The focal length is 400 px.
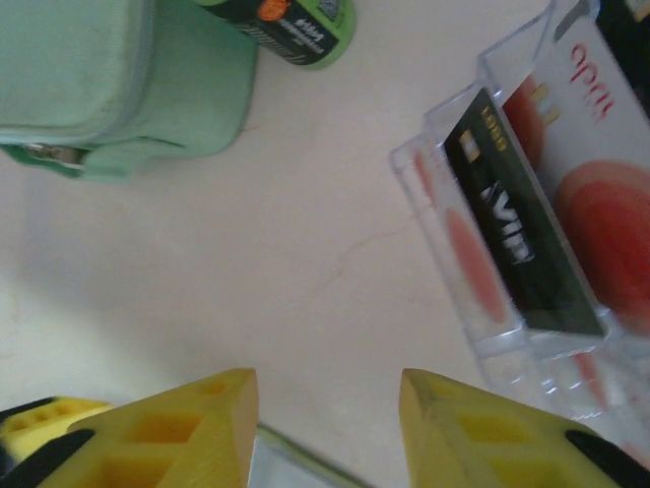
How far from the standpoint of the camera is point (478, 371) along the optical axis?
19.8cm

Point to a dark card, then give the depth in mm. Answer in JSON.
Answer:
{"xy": [513, 218], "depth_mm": 138}

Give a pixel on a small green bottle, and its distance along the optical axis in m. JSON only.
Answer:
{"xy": [295, 25], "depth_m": 0.186}

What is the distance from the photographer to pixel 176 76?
0.200 m

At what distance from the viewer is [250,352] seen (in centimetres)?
26.6

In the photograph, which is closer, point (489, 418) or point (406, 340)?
point (489, 418)

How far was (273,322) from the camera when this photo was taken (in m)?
0.256

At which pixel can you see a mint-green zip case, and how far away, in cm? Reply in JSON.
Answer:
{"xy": [81, 71], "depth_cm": 19.3}

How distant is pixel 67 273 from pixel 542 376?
1.260 feet

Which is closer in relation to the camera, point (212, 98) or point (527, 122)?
point (527, 122)

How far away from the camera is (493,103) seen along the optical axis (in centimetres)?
12.5

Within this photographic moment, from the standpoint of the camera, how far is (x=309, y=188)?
9.42 inches

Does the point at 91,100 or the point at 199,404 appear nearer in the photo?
the point at 199,404

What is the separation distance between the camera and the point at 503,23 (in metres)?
0.186

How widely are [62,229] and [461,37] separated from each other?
364 millimetres

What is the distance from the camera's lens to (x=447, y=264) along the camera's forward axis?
20.3 centimetres

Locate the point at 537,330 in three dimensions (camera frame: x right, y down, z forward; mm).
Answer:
(82, 33, 151)

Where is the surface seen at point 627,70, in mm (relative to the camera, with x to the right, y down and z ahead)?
(74, -42, 96)

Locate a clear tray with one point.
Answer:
(437, 203)

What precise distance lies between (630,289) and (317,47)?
0.577 feet

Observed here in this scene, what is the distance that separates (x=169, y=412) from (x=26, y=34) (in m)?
0.247
